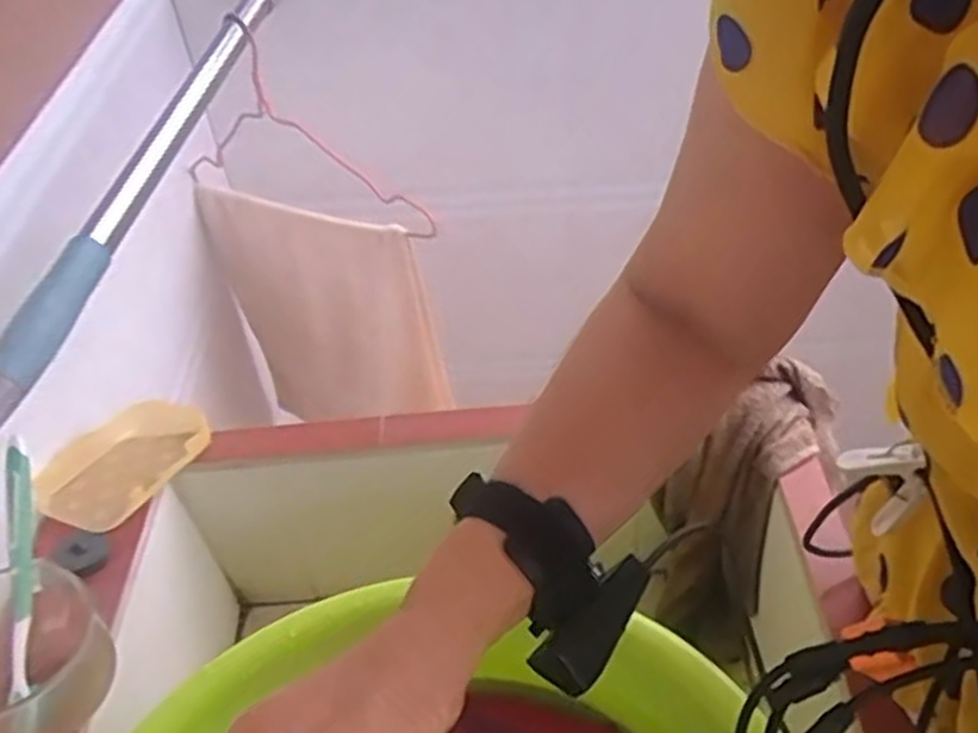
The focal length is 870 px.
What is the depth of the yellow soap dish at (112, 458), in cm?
69.3
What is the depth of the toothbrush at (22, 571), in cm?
53.8
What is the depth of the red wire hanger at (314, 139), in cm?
88.2
